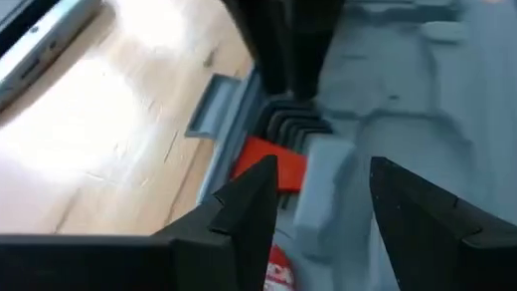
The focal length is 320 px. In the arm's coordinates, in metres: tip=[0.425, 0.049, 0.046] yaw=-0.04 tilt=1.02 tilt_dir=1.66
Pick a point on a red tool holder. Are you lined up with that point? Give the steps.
Red tool holder: at (290, 170)
Where the gripper would land if lowered straight down: (334, 207)
Gap right in the picture ≈ -0.020 m
Gap up in the picture ≈ 0.021 m
Picture right, in the arm's axes = (cos(yaw), sin(yaw)) = (cos(-0.04), sin(-0.04)) = (0.999, -0.040)
Picture up, in the arm's axes = (-sin(yaw), cos(yaw)) = (0.040, 0.999)
Move = gap right * picture right + gap up * picture up = -0.020 * (0.999, -0.040) + 0.021 * (0.040, 0.999) = (-0.019, 0.022) m
New position = tip + move = (0.425, 0.049) + (-0.019, 0.022) = (0.406, 0.071) m
Distance to move = sqrt((-0.019)^2 + 0.022^2) = 0.029 m
Lined up (within 0.02 m)? 0.029 >= 0.02, so no
